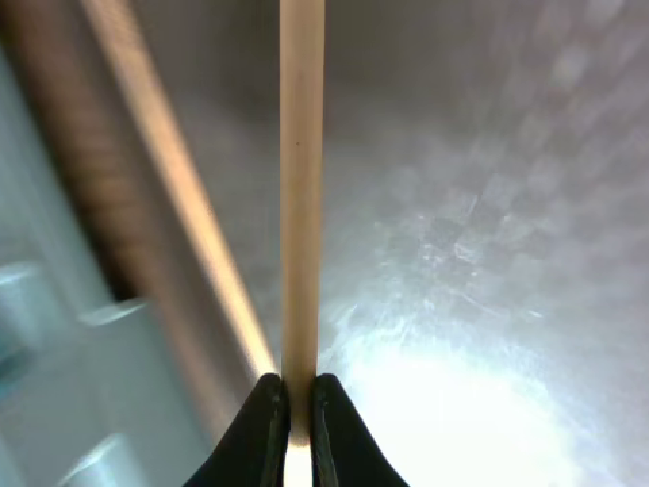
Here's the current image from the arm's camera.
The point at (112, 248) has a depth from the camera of 19.2 centimeters.
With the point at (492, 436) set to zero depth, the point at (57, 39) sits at -3.2 centimeters.
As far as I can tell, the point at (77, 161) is 18.5 centimeters from the camera.
